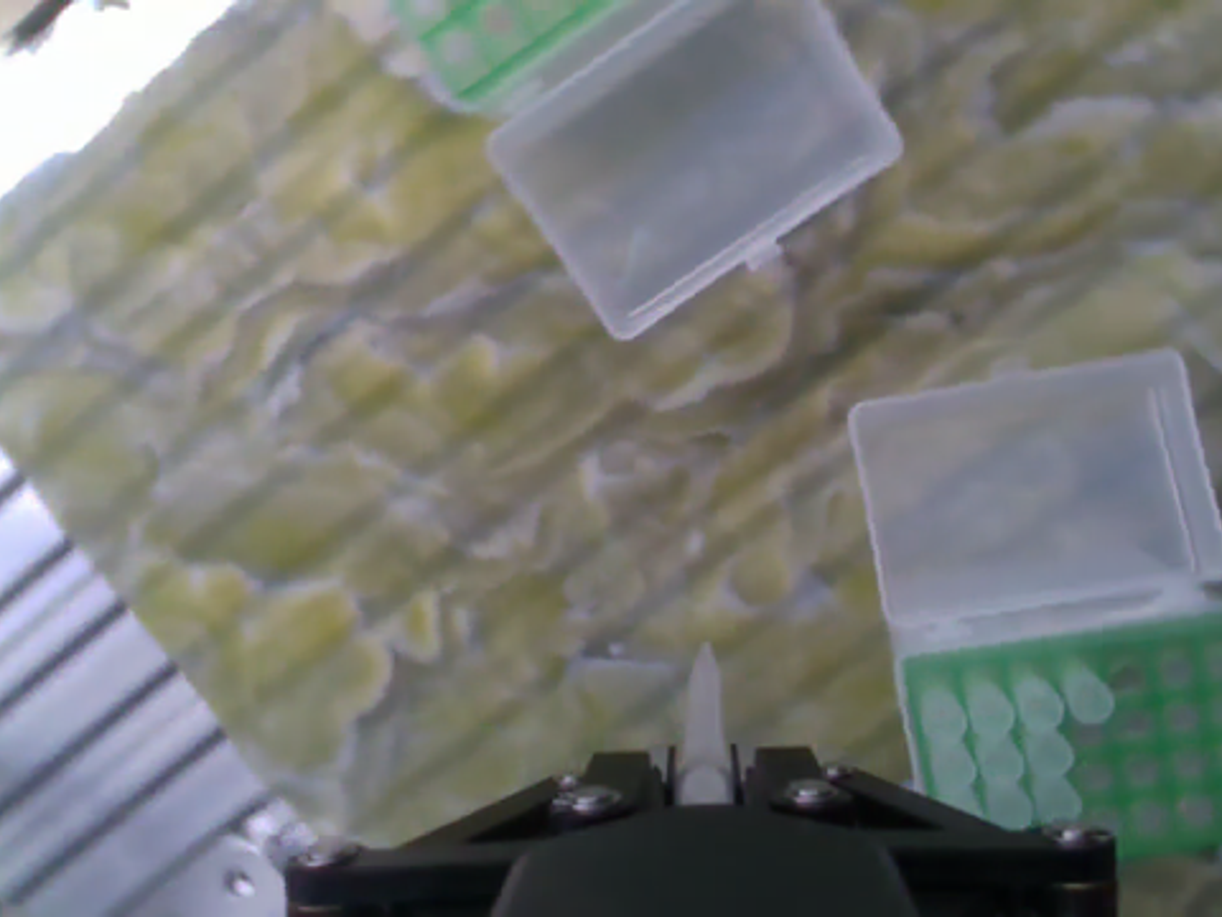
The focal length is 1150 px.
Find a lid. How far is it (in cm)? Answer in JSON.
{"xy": [711, 128], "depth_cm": 52.7}
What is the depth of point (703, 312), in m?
0.542
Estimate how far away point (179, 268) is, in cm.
55.8
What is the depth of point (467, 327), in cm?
55.2
